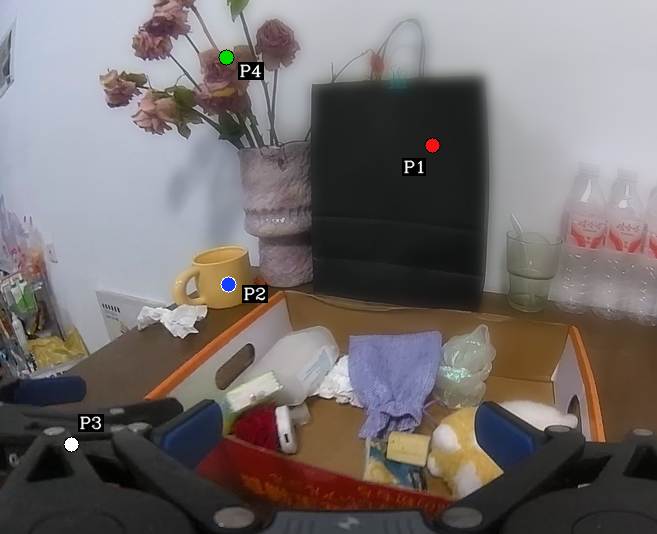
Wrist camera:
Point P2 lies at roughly 23in from the camera.
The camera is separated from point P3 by 3in.
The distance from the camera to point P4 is 18in.
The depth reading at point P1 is 19in.
